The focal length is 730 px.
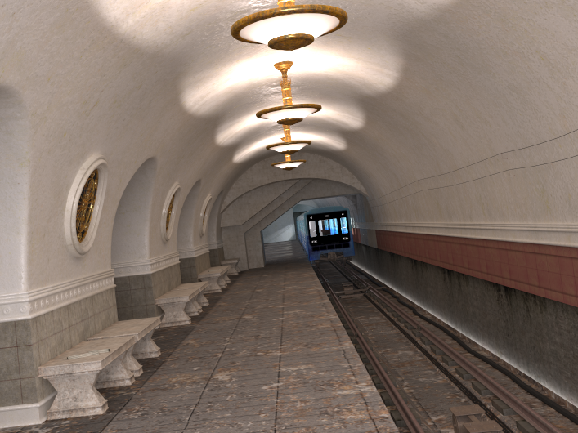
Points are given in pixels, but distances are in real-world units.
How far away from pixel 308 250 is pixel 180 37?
2634 centimetres

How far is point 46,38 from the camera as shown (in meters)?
5.47

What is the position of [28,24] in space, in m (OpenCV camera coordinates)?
(-1.86, -1.37, 5.08)

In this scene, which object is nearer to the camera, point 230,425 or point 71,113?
point 230,425

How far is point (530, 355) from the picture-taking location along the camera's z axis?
10.4 metres

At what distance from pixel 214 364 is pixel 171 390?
120 cm

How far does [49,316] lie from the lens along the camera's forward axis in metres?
7.32

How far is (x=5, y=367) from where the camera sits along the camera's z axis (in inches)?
267

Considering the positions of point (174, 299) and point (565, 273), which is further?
point (174, 299)

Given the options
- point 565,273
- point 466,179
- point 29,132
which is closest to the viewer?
point 29,132

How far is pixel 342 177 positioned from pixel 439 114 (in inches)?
565

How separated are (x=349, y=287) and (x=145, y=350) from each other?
16179 millimetres

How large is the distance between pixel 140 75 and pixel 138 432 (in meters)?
3.91

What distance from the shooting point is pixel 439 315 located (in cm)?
1674

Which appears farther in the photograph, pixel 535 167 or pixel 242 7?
pixel 535 167

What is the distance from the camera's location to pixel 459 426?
8488mm

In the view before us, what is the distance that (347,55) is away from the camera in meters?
10.4

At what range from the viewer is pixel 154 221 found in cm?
1326

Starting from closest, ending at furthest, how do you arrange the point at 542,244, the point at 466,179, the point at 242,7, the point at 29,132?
1. the point at 29,132
2. the point at 242,7
3. the point at 542,244
4. the point at 466,179

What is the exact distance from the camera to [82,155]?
786 cm

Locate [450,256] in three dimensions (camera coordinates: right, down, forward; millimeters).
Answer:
(3155, 769, 14283)

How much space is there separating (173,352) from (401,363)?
480 centimetres

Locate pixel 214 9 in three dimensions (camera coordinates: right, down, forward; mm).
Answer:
(-779, -2170, 7493)
